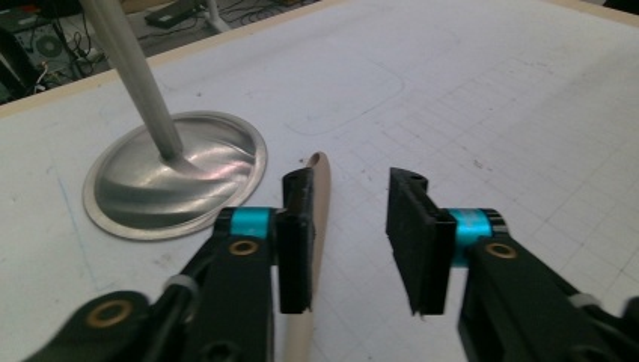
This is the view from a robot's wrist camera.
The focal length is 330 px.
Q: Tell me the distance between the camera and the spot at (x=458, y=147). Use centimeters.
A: About 28.4 cm.
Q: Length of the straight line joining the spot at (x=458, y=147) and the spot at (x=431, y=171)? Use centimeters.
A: About 4.1 cm.
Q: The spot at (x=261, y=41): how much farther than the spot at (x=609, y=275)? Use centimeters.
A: About 22.5 cm.
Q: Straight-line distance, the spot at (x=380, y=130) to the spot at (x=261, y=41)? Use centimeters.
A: About 22.8 cm.
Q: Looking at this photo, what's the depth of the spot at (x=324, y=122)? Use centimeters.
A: About 31.1 cm.
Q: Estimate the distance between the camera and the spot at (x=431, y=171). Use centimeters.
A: About 26.6 cm.
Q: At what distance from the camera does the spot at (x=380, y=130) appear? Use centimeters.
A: About 30.1 cm.
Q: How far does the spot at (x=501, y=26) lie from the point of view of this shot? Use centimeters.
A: About 44.2 cm.
